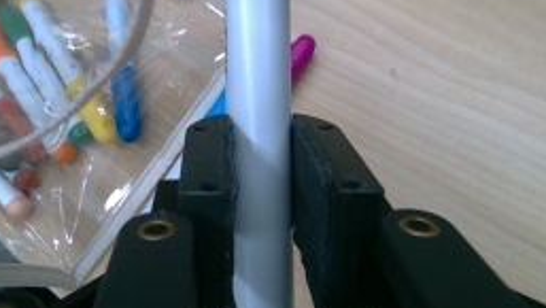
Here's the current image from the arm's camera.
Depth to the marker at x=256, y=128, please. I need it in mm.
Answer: 104 millimetres
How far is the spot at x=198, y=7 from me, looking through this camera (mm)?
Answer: 301 millimetres
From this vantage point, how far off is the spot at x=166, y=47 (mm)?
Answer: 296 millimetres
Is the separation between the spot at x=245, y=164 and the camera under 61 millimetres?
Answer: no
